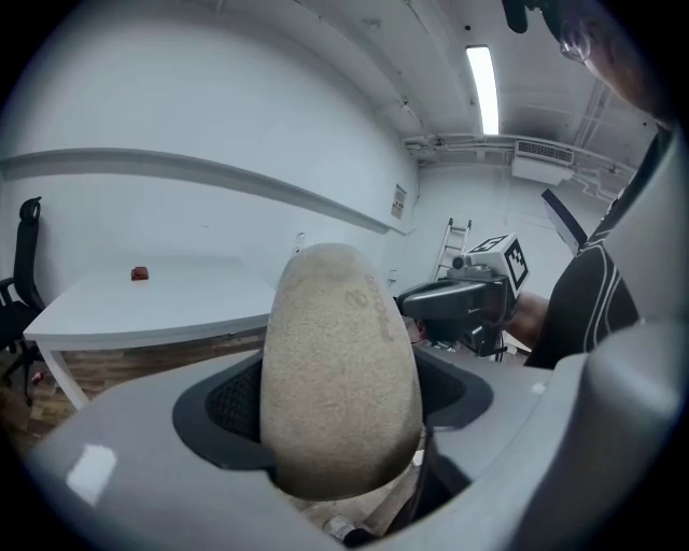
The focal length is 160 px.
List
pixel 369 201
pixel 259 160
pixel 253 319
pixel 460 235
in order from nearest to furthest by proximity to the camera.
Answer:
pixel 253 319 < pixel 259 160 < pixel 369 201 < pixel 460 235

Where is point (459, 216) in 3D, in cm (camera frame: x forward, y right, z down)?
(271.1, 225.2, -113.7)

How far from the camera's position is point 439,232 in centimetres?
296.4

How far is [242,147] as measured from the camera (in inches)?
37.17

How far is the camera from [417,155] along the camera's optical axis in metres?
2.748

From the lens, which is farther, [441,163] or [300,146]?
[441,163]

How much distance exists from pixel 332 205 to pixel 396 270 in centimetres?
219.7

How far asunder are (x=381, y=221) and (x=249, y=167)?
201.2cm

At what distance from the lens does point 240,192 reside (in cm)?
116.9

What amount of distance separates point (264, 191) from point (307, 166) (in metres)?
0.479

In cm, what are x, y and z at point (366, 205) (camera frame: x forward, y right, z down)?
(216.1, 30.8, -97.7)

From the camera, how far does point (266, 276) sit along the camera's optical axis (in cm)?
157.7

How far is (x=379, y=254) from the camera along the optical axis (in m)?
2.979

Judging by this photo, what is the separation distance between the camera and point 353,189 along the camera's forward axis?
1.916m

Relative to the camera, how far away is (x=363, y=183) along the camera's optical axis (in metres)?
2.004

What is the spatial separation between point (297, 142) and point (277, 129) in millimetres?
227

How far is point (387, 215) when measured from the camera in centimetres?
260.4

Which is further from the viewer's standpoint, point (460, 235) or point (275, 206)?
point (460, 235)

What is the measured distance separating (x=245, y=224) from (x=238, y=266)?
19.18 inches

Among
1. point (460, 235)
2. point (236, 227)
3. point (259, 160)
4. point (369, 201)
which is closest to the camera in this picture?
point (259, 160)

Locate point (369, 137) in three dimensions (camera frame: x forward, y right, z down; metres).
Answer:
(1.841, 0.349, -1.906)

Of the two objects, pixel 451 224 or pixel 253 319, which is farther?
pixel 451 224

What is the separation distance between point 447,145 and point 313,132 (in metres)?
2.437
